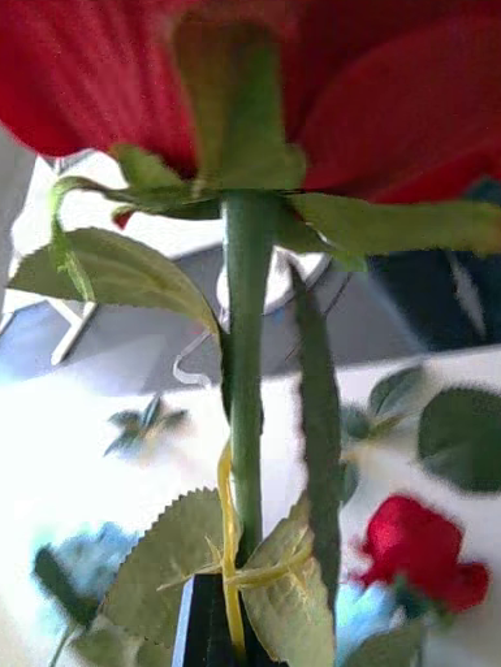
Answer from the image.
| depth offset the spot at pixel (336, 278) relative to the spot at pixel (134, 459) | 1276 millimetres |
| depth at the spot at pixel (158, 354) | 2232 millimetres |
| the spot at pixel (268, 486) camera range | 503 millimetres |
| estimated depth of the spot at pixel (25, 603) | 574 millimetres |
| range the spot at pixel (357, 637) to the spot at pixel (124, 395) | 1968 millimetres |
